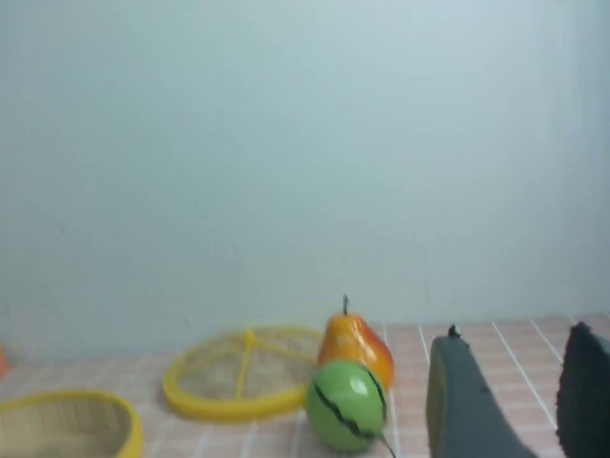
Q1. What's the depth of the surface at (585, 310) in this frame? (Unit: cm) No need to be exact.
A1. Around 78 centimetres.

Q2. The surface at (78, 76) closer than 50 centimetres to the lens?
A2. no

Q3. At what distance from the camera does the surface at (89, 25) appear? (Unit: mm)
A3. It's roughly 744 millimetres from the lens.

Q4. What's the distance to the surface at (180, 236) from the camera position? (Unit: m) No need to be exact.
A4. It's roughly 0.80 metres from the lens.

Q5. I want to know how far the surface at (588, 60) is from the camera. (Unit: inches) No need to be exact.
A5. I'd estimate 28 inches.

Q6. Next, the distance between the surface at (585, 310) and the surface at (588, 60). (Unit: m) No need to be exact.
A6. 0.32 metres or so.

